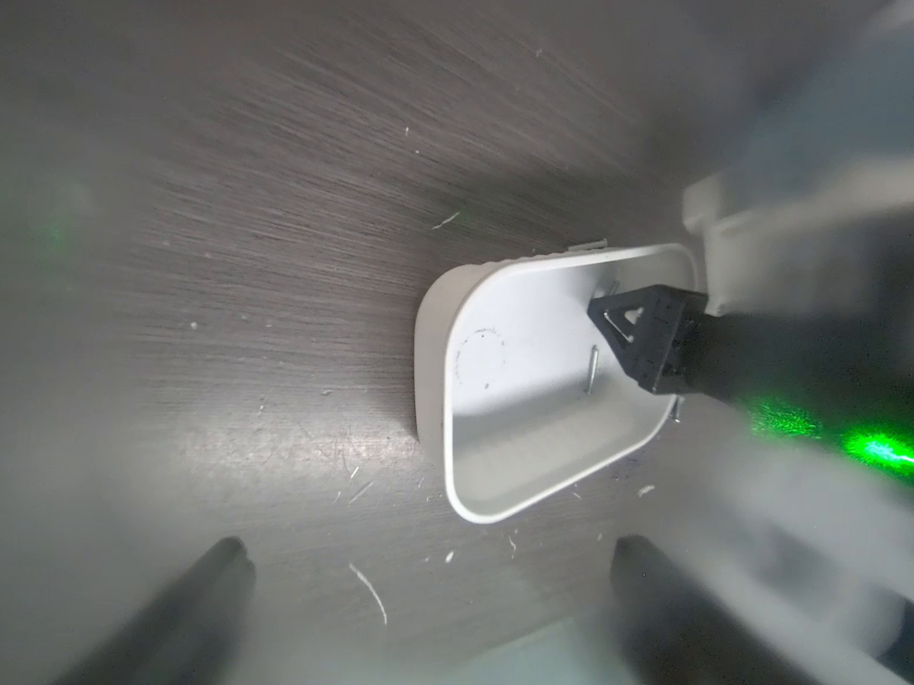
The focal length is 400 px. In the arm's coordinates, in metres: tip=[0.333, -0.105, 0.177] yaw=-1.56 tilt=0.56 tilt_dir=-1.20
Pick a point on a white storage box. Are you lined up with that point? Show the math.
White storage box: pixel (518, 433)
Spot straight below the gripper: (277, 368)
Error right in the image ≈ 0.183 m
Error up in the image ≈ -0.084 m
Image right, in the arm's axes = (cos(yaw), sin(yaw)) = (cos(-1.56), sin(-1.56)) = (0.011, -1.000)
Image up, in the arm's axes = (-sin(yaw), cos(yaw)) = (1.000, 0.011)
Move = error right · image right + error up · image up = 0.183 · (0.011, -1.000) + (-0.084) · (1.000, 0.011) = (-0.082, -0.184) m
Target = tip + move = (0.333, -0.105) + (-0.082, -0.184) = (0.251, -0.289) m
Length of the move = √((-0.082)² + (-0.184)²) = 0.201 m
Lined up (within 0.02 m)? 0.201 ≥ 0.02, so no
